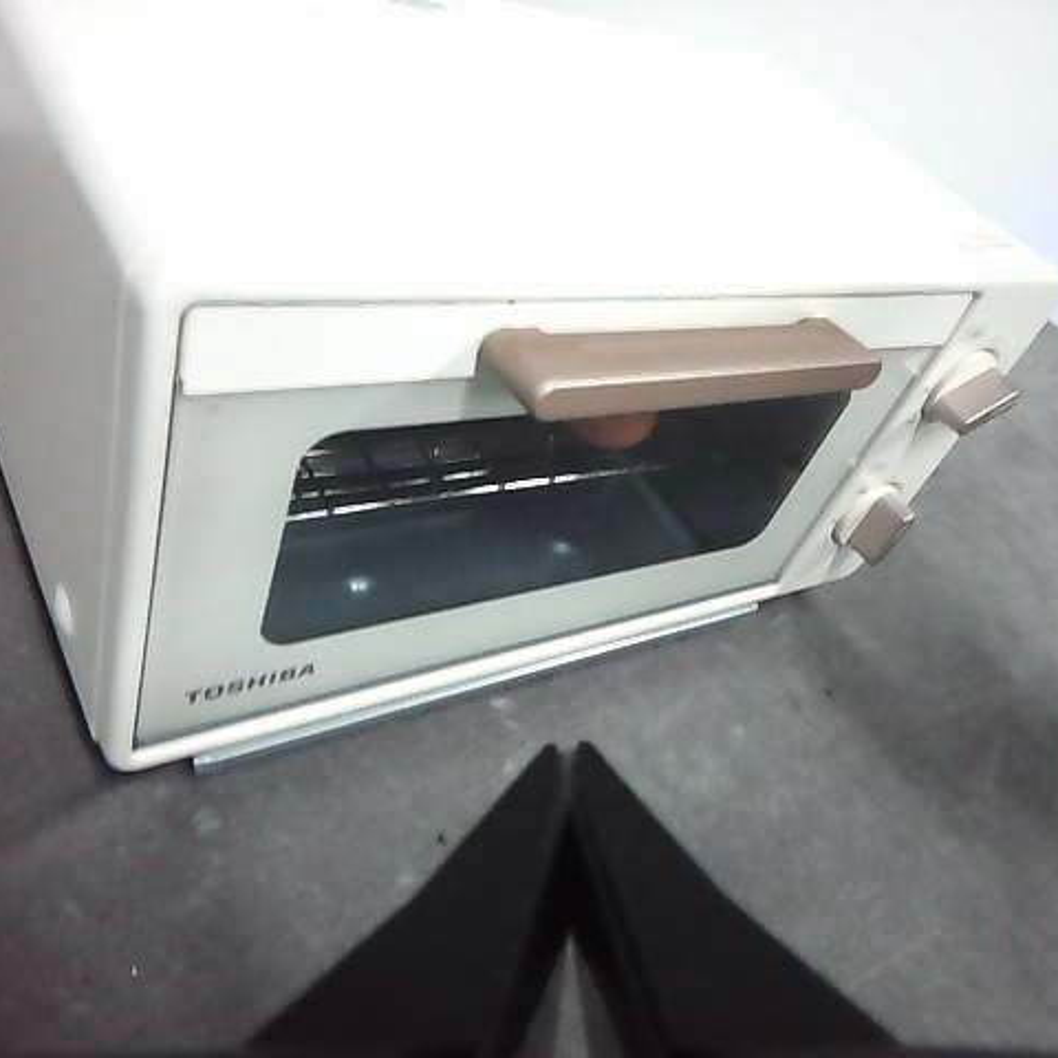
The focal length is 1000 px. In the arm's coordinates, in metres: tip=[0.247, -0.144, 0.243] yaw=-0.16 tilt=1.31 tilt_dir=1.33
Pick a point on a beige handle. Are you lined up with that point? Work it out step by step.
Beige handle: pixel (679, 366)
Going straight down, the gripper lands: below the picture
Offset right in the picture ≈ 0.036 m
Offset up in the picture ≈ 0.163 m
Picture right, in the arm's axes = (cos(yaw), sin(yaw)) = (cos(-0.16), sin(-0.16)) = (0.987, -0.159)
Picture up, in the arm's axes = (-sin(yaw), cos(yaw)) = (0.159, 0.987)
Move = offset right × picture right + offset up × picture up = 0.036 × (0.987, -0.159) + 0.163 × (0.159, 0.987) = (0.061, 0.155) m
Target = tip + move = (0.247, -0.144) + (0.061, 0.155) = (0.308, 0.011) m
Length of the move = √(0.061² + 0.155²) = 0.167 m
Lined up (within 0.02 m)? 0.167 ≥ 0.02, so no
